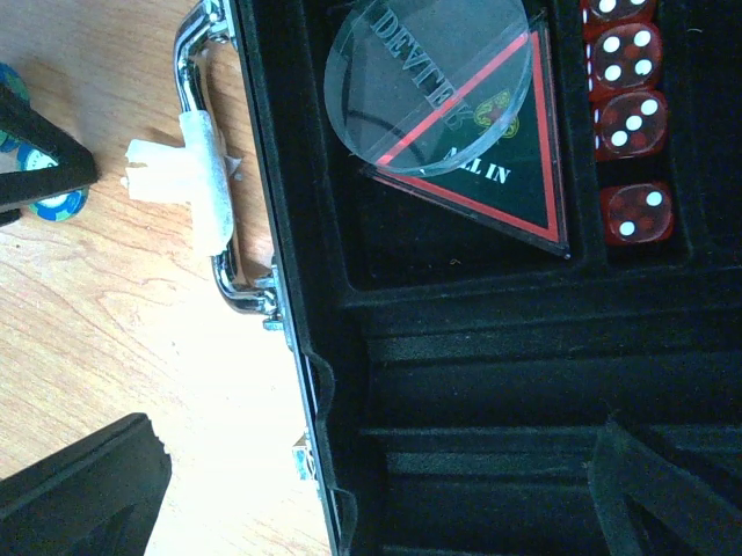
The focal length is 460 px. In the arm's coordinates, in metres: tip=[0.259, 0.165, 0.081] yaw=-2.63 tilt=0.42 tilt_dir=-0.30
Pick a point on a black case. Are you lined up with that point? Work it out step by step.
Black case: at (465, 382)
Where the gripper would land: (432, 350)
Gap right in the image ~ 0.012 m
Gap up in the image ~ -0.010 m
Image right, in the arm's axes = (cos(yaw), sin(yaw)) = (cos(-2.63), sin(-2.63)) = (-0.872, -0.490)
Image up, in the arm's axes = (-sin(yaw), cos(yaw)) = (0.490, -0.872)
Move = gap right * image right + gap up * image up = 0.012 * (-0.872, -0.490) + (-0.010) * (0.490, -0.872) = (-0.015, 0.003) m
Goal = tip + move = (0.259, 0.165) + (-0.015, 0.003) = (0.244, 0.168) m
Length of the move = sqrt((-0.015)**2 + 0.003**2) = 0.015 m
Lined up (within 0.02 m)? 0.015 < 0.02, so yes
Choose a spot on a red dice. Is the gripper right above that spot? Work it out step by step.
Red dice: at (638, 211)
Where the gripper would land: (432, 350)
Gap right in the image ~ 0.056 m
Gap up in the image ~ 0.047 m
Image right, in the arm's axes = (cos(yaw), sin(yaw)) = (cos(-2.63), sin(-2.63)) = (-0.872, -0.490)
Image up, in the arm's axes = (-sin(yaw), cos(yaw)) = (0.490, -0.872)
Move = gap right * image right + gap up * image up = 0.056 * (-0.872, -0.490) + 0.047 * (0.490, -0.872) = (-0.026, -0.068) m
Goal = tip + move = (0.259, 0.165) + (-0.026, -0.068) = (0.233, 0.097) m
Length of the move = sqrt((-0.026)**2 + (-0.068)**2) = 0.073 m
Lined up (within 0.02 m)? 0.073 >= 0.02, so no
